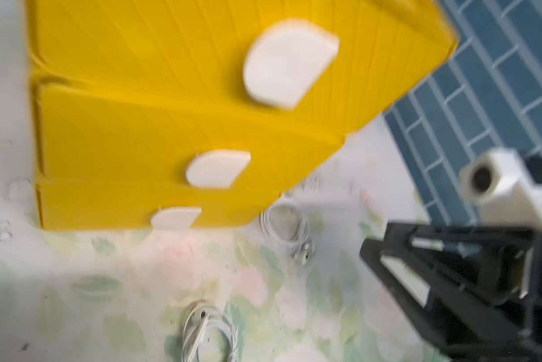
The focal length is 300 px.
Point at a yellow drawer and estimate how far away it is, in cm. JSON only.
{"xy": [109, 136], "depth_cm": 14.7}
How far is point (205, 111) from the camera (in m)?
0.146
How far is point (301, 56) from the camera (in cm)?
12.6
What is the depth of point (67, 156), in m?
0.153
